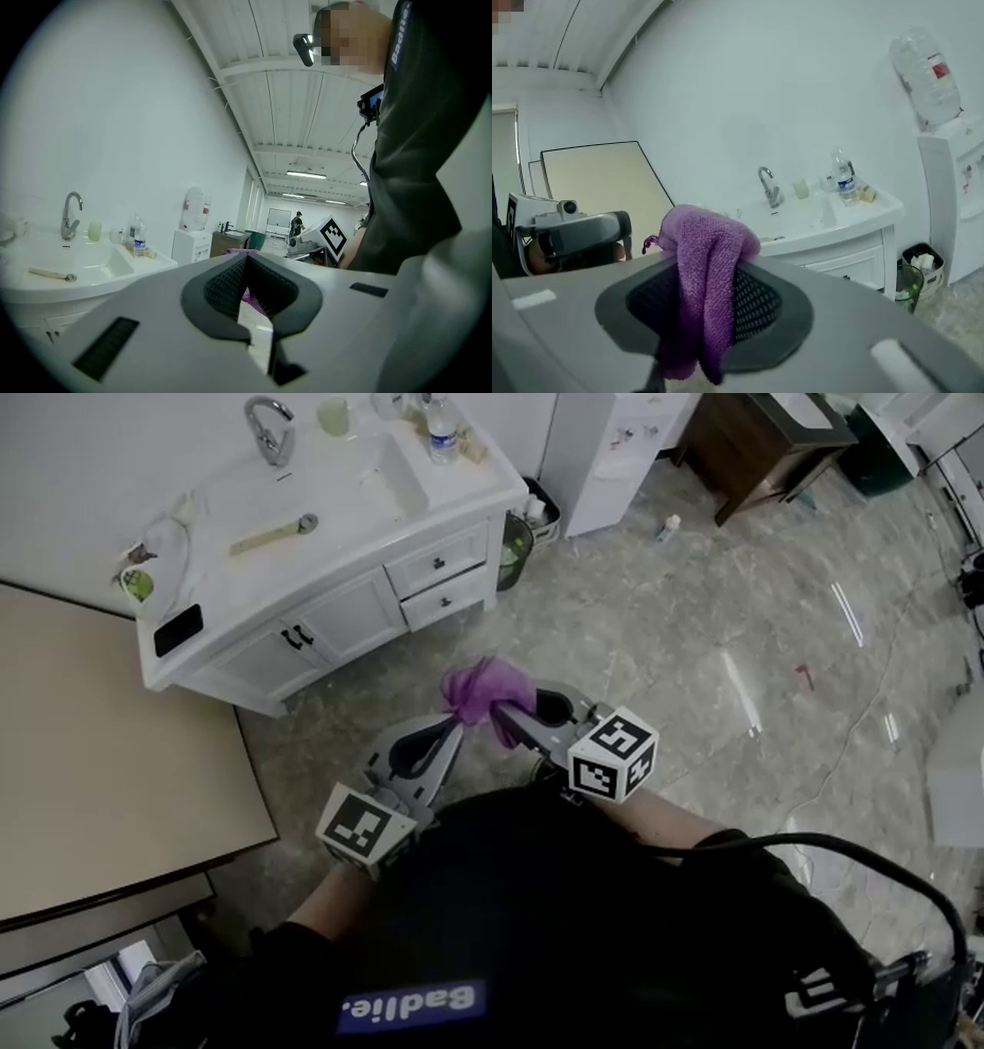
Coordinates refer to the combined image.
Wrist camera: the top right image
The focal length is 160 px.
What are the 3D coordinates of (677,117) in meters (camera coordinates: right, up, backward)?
(-0.473, 0.624, -1.101)

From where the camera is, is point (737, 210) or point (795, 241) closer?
point (795, 241)

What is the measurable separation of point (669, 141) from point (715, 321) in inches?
53.22

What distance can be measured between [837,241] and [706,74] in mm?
1205

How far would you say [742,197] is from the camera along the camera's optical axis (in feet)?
3.68

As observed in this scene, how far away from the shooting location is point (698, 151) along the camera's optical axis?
1133mm

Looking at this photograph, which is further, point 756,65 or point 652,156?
point 652,156

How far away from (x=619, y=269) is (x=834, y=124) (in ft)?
3.34

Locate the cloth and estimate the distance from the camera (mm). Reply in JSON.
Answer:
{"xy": [704, 269], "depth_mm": 88}

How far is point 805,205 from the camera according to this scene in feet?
2.94

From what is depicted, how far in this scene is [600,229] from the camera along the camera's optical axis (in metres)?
0.12

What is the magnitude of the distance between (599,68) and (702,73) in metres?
1.44

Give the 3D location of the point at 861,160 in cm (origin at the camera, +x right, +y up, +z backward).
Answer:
(68.7, 17.4, -78.2)

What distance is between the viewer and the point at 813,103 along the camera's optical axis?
2.549 feet

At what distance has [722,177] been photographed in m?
1.13

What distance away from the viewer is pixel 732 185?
111.9cm

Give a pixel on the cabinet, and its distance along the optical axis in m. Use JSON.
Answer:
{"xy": [842, 247], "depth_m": 0.532}

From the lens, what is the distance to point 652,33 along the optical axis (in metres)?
0.90

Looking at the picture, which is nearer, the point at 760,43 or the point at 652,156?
the point at 760,43
